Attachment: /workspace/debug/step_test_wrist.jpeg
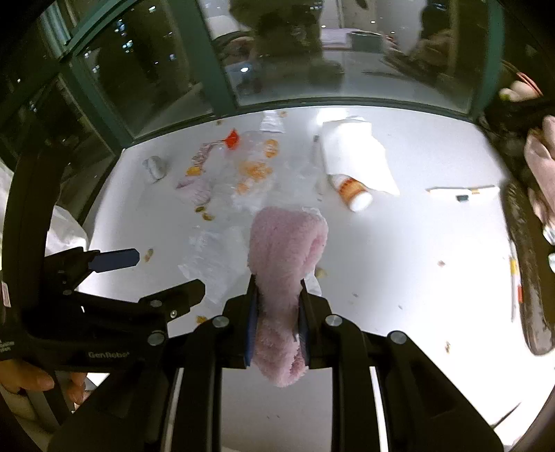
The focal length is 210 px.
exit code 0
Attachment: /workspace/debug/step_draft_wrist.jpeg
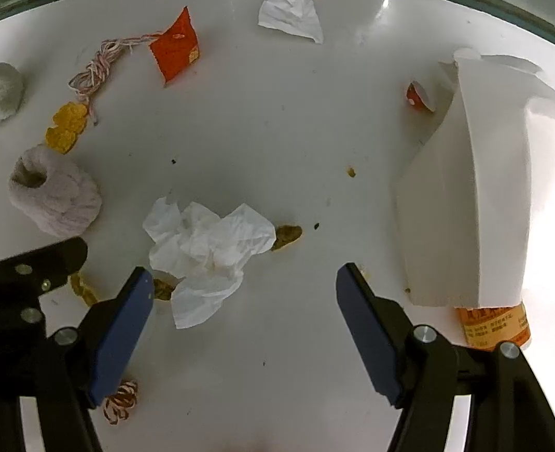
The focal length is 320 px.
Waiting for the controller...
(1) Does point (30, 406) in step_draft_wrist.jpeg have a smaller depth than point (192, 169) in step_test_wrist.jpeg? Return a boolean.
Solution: true
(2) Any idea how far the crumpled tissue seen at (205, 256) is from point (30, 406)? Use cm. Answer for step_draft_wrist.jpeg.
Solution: 19.3 centimeters
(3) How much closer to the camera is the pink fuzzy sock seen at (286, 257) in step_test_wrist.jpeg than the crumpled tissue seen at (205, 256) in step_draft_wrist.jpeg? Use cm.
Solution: 7.8 centimeters
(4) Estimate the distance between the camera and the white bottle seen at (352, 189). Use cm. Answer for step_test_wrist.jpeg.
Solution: 31.4 centimeters
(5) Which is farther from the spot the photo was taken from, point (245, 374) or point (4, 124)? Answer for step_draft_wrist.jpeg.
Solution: point (4, 124)
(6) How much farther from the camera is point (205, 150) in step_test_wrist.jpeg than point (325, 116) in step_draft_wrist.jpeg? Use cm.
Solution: 27.2 centimeters
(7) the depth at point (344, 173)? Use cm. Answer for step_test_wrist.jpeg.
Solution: 30.4 centimeters
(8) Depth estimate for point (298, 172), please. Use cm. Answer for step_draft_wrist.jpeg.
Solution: 20.9 centimeters
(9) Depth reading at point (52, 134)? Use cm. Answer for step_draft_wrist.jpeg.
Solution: 22.2 centimeters
